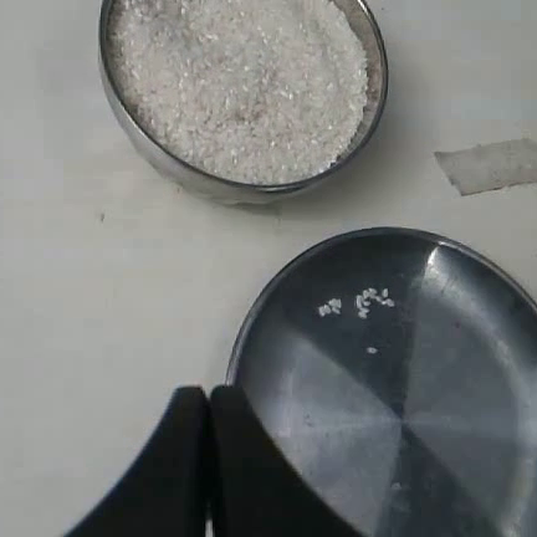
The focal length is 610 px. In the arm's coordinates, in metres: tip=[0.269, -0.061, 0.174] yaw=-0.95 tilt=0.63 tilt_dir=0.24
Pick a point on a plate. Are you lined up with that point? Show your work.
Plate: pixel (501, 372)
Spot straight below the gripper: (102, 416)
Offset right in the image ~ 0.216 m
Offset up in the image ~ 0.025 m
Image right, in the arm's axes = (cos(yaw), sin(yaw)) = (cos(-0.95), sin(-0.95)) = (0.582, -0.813)
Image up, in the arm's axes = (-sin(yaw), cos(yaw)) = (0.813, 0.582)
Move = offset right * image right + offset up * image up = 0.216 * (0.582, -0.813) + 0.025 * (0.813, 0.582) = (0.146, -0.161) m
Goal = tip + move = (0.269, -0.061) + (0.146, -0.161) = (0.415, -0.222) m
Length of the move = sqrt(0.146**2 + (-0.161)**2) = 0.217 m
Lined up (within 0.02 m)? 0.217 >= 0.02, so no
